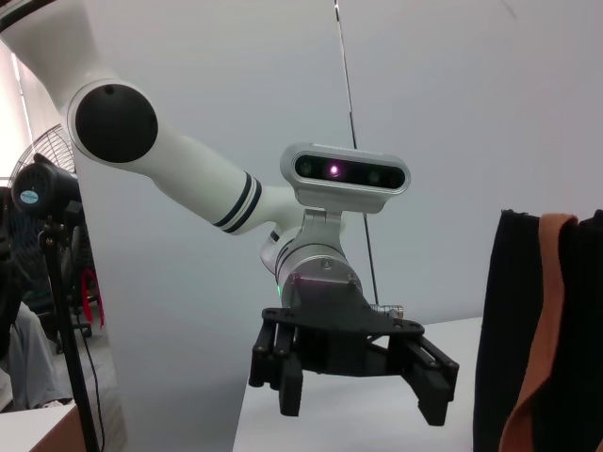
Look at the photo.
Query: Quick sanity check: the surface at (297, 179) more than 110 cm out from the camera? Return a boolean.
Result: false
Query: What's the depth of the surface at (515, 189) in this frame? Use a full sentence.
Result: The image puts the surface at (515, 189) at a depth of 80.4 cm.
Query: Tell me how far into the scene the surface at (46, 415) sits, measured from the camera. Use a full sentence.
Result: The range from the camera to the surface at (46, 415) is 128.6 cm.
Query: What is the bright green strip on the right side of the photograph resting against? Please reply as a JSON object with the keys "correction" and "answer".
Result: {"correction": "The strip on the right is orange-brown, not bright green.", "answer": "It is against a black item that resembles fabric."}
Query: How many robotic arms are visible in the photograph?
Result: One robotic arm.
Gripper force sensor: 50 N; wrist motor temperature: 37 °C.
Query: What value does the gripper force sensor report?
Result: The gripper force sensor reports 50 N.
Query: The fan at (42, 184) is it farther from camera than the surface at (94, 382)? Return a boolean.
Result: false
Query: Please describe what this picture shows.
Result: A white robotic arm with a mounted camera module and a black gripper is positioned over a white surface, with a fan in the background on the left and a black item with an orange-brown strip on the right.
